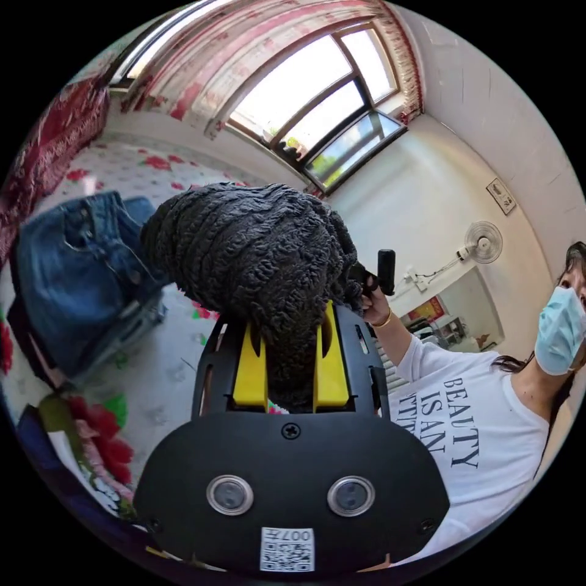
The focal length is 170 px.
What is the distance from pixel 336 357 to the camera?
79mm

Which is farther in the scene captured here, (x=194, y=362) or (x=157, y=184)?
(x=157, y=184)

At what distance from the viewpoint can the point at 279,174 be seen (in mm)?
1690

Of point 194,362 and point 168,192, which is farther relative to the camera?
point 168,192

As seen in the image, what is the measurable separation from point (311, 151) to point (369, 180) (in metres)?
0.840

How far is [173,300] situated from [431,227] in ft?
7.571

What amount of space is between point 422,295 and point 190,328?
2203 millimetres

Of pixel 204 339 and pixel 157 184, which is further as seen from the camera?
pixel 157 184

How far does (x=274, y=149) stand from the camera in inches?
58.62

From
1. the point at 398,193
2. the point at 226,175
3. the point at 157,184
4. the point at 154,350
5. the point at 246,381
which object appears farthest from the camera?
the point at 398,193

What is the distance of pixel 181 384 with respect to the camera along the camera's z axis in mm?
326

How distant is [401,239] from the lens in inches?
68.14

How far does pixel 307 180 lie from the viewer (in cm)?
194.5

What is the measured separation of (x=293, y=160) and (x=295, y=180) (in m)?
0.268

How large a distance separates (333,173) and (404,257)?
144.9 cm

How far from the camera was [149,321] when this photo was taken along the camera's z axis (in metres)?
0.281

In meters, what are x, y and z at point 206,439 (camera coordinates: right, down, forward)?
(-0.029, 0.046, 0.040)

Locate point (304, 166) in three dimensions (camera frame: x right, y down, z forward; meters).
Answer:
(0.131, -1.704, 1.840)

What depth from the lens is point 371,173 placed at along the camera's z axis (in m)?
1.721

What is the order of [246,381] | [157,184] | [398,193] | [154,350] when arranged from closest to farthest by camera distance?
[246,381] → [154,350] → [157,184] → [398,193]

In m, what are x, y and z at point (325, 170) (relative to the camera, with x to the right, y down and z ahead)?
(0.412, -1.736, 1.944)

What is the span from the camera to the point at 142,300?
0.785 feet

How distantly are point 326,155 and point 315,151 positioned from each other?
0.191 metres
